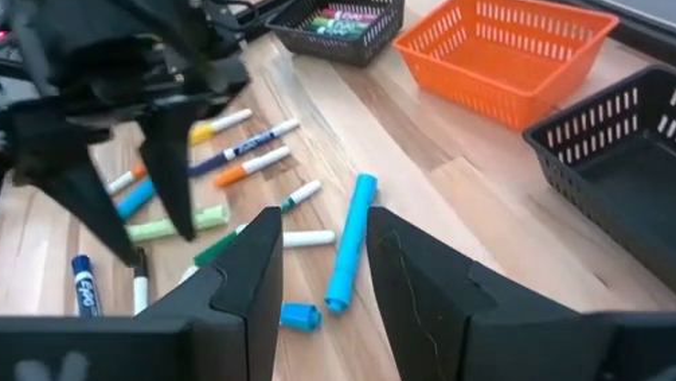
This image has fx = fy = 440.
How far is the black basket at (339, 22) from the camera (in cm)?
57.2
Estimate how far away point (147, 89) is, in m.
0.246
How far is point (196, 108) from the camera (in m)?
0.251
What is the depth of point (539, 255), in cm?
30.0
